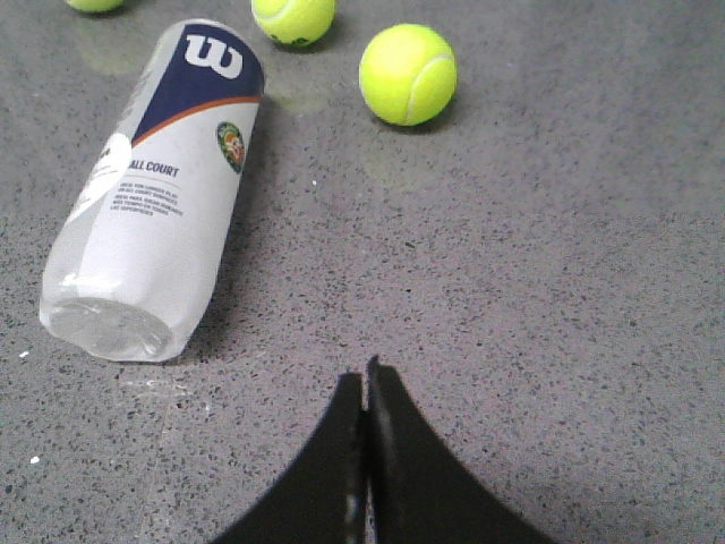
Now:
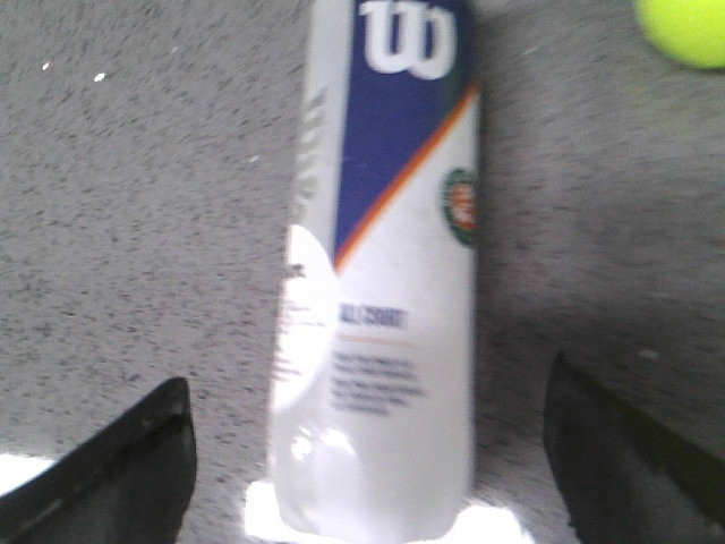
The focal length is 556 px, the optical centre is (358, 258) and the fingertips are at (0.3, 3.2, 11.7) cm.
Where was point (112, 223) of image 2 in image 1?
out of view
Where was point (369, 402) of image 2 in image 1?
[139, 206]
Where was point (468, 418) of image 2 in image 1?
[214, 253]
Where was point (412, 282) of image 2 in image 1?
[187, 159]
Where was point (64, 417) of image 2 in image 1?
out of view
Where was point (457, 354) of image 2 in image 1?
[211, 208]
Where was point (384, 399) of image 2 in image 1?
[151, 207]
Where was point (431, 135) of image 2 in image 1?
[218, 99]
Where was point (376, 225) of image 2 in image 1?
[168, 125]
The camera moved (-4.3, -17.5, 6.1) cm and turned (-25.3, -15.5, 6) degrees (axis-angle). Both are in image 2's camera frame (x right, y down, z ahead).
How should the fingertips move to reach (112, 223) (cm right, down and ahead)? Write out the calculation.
Match in image 1: out of view, so can't triangulate
Depth by eye ≈ 31.6 cm
Right of the camera = (x - centre x) * depth / focal length = (112 - 358) * 31.6 / 556 = -14.0 cm
Down from the camera = (y - centre y) * depth / focal length = (223 - 258) * 31.6 / 556 = -2.0 cm
From the fingertips = (right, down, depth) - fingertips = (-14.0, -2.0, 31.6) - (0.3, 3.2, 11.7) = (-14.3, -5.2, 19.9) cm
Between the fingers? no
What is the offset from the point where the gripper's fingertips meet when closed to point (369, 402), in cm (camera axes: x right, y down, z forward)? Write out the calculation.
Match in image 1: (139, 206)
Lens distortion: small
Corrected for the turn = (139, 206) rotated by (25.3, 15.5, -6) degrees = (265, -39)
Parallax in y = -39 - 402 = -441 px
Pixels from centre = -39 - 258 = -297 px
Depth = (focal length * move down - pixels from centre * move ahead) / parallax = (556 * (-17.5) - (-297) * 6.1) / (-441) = (-9730 - (-1811.7)) / (-441) = -7918.3 / (-441) = 18.0 cm
Right of the camera = (x - centre x) * depth / focal length = (369 - 358) * 18.0 / 556 = 0.4 cm
Down from the camera = (y - centre y) * depth / focal length = (402 - 258) * 18.0 / 556 = 4.7 cm
From the fingertips = (right, down, depth) - fingertips = (0.4, 4.7, 18.0) - (0.3, 3.2, 11.7) = (0.1, 1.5, 6.3) cm
Between the fingers? no
